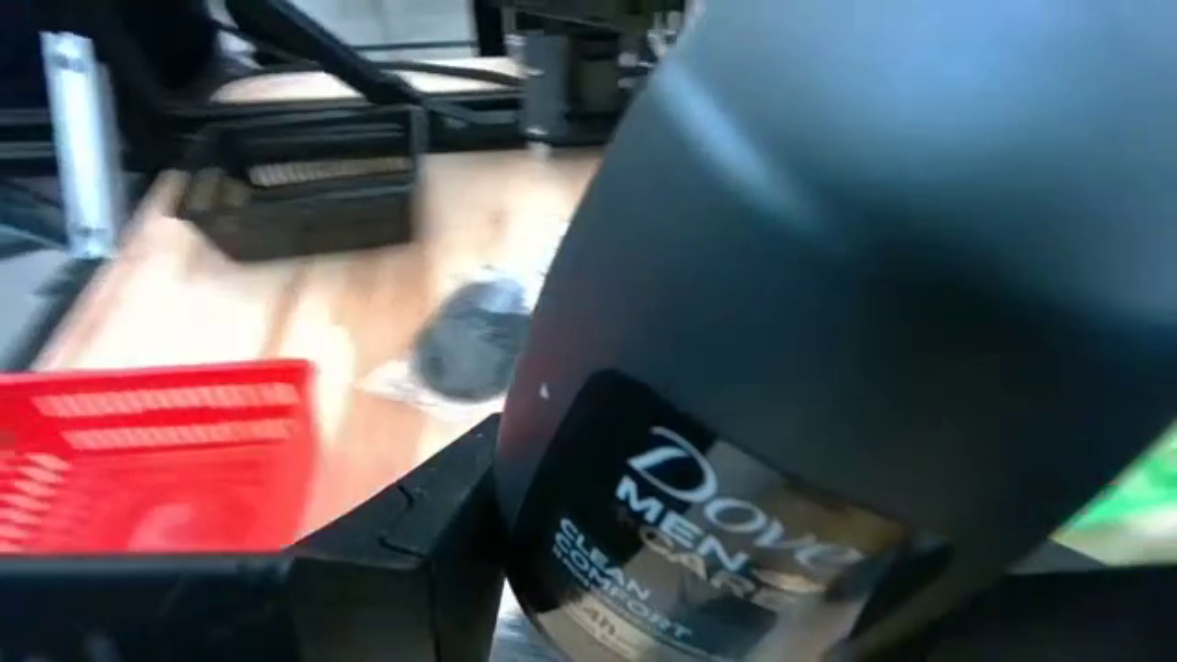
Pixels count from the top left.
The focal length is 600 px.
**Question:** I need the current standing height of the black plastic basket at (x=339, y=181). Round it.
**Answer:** approximately 5 centimeters

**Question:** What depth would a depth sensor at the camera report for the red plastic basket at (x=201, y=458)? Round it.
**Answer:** approximately 30 centimeters

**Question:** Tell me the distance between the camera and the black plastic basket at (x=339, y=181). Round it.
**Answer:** approximately 48 centimeters

